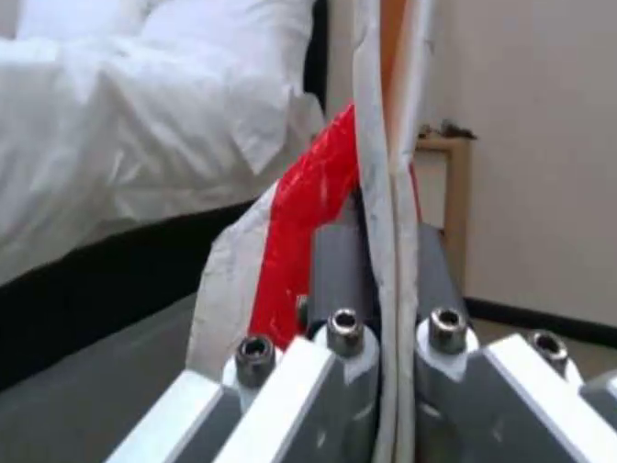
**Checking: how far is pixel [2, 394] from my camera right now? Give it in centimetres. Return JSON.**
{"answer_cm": 65.0}

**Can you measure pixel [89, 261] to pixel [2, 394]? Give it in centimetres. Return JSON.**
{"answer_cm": 18.4}

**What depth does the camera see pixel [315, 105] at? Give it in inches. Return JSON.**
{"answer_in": 58.3}

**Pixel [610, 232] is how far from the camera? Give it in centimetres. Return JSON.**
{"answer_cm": 121.0}

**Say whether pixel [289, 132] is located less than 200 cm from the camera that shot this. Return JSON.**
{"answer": true}

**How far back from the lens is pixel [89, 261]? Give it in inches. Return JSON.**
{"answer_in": 29.6}

